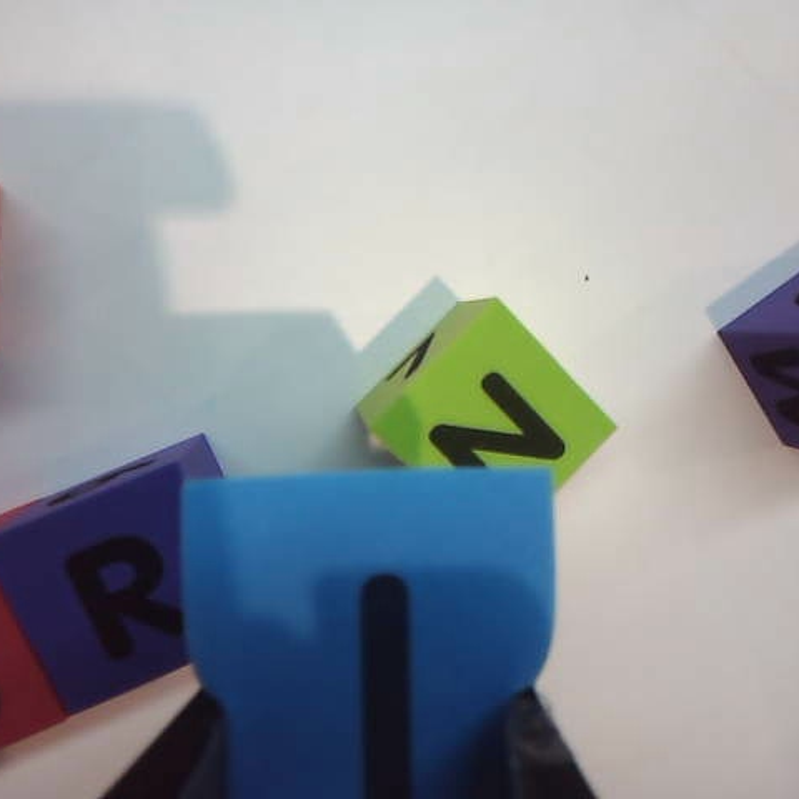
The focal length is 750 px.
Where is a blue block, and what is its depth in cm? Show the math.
Pixel: (368, 608)
Opposite edges: (189, 637), (550, 632)
Apparent size = √((550 − 189)² + (637 − 632)²) = 361 px
Real size ≈ 4.7 cm
Depth = focal length × real size ÷ apparent size = 750 × 4.7 ÷ 361 = 9.8 cm
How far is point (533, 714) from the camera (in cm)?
8.8
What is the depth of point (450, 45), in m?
0.239
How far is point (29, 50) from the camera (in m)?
0.218
